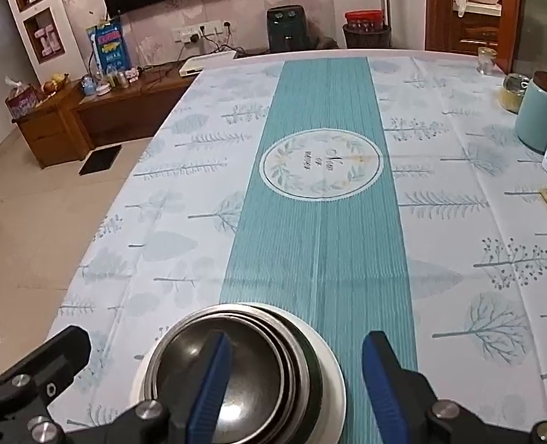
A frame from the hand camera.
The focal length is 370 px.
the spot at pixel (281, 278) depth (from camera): 0.44 metres
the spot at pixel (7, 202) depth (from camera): 2.18 metres
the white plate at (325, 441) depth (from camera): 0.28 metres
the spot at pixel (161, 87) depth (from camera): 2.02 metres
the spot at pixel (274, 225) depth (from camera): 0.50 metres
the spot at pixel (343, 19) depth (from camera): 1.89 metres
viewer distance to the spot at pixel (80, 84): 2.18 metres
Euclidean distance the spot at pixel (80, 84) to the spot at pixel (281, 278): 2.45 metres
